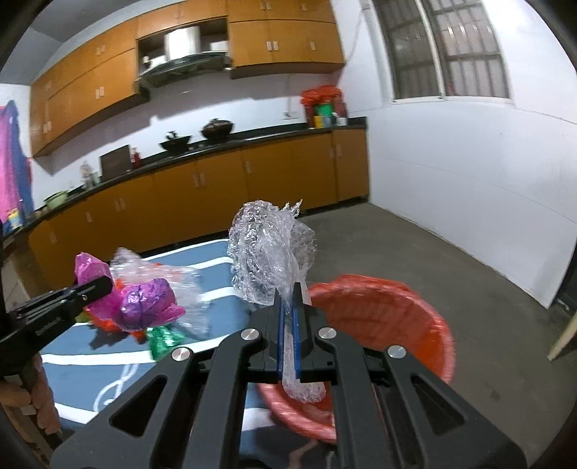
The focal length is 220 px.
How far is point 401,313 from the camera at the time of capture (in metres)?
0.327

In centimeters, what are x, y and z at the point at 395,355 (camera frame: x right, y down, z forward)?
(3.8, 4.3, 6.3)

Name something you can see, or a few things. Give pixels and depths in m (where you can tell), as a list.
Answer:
- red bin [383, 318]: 0.359 m
- concrete floor [432, 252]: 1.216 m
- clear bubble wrap sheet [267, 252]
- pink bag [144, 299]: 0.167 m

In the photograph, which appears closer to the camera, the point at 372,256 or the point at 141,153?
the point at 372,256

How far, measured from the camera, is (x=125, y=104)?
146.2 cm

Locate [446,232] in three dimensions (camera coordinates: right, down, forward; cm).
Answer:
(111.0, -1.6, 127.4)

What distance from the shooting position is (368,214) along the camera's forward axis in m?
1.910

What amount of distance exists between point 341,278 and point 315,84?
2451 mm

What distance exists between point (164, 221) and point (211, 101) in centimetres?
129.9

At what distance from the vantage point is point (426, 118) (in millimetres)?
1151

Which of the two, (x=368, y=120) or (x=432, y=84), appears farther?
(x=368, y=120)

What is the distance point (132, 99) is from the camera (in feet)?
4.706

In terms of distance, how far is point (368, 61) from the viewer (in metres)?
1.432

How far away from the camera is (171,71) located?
1.398 metres

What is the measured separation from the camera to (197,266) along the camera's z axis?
510 mm

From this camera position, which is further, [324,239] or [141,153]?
[141,153]

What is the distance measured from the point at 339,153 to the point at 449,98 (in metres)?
1.113

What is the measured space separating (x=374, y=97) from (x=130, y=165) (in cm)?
248.5
